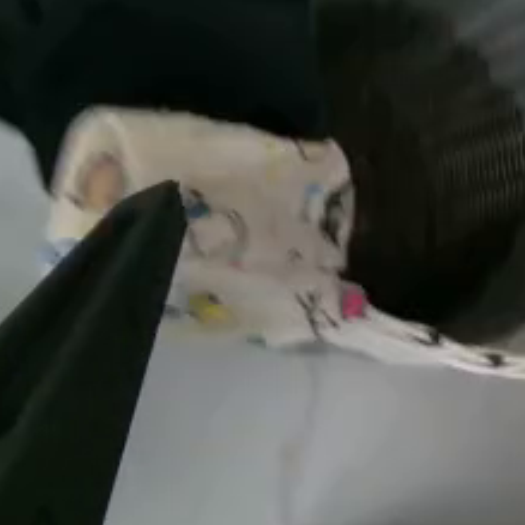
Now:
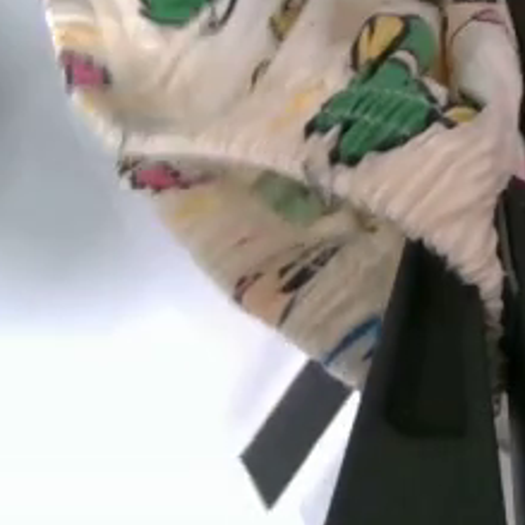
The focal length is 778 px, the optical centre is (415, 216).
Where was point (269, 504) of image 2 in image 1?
out of view
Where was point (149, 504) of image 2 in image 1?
out of view
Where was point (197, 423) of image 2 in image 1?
out of view
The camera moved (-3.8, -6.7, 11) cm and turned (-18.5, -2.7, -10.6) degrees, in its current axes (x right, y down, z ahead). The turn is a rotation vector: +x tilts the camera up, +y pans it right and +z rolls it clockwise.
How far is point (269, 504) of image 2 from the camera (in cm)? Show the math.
Match in image 1: out of view, so can't triangulate
Estimated depth ≈ 64.9 cm
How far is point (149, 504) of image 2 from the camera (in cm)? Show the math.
Match in image 1: out of view, so can't triangulate
Estimated depth ≈ 69.2 cm
